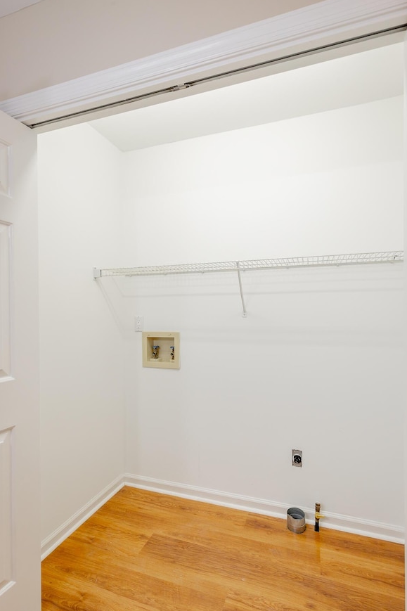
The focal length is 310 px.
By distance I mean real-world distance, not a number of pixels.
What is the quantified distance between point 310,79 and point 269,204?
2.22ft

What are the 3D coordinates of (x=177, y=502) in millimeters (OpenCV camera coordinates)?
(-181, 1377, 2170)

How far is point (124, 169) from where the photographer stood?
2.47m

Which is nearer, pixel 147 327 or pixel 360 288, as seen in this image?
pixel 360 288

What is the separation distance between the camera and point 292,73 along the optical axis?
1648 millimetres

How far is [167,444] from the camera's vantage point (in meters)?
2.28

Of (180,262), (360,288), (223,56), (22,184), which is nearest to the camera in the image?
(223,56)

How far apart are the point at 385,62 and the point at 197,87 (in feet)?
3.75

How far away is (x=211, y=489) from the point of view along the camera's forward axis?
2.17 metres

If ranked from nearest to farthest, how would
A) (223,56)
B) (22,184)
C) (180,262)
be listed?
(223,56) → (22,184) → (180,262)

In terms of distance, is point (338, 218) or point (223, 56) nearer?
point (223, 56)

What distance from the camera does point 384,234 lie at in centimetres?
183

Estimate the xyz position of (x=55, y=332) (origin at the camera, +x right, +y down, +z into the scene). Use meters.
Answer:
(-0.84, 0.16, 1.81)

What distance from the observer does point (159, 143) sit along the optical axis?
7.67 ft

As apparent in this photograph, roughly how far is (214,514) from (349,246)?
1.93 meters

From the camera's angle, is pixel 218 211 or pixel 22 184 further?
pixel 218 211

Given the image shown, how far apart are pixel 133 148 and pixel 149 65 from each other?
143 centimetres

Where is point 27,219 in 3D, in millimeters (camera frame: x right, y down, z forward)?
(-728, -358, 1320)

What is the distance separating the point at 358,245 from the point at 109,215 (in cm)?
170

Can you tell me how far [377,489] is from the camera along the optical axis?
1813 mm

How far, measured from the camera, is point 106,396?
224 centimetres

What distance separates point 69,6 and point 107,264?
1.36 m

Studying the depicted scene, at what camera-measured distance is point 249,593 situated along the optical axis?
57.0 inches
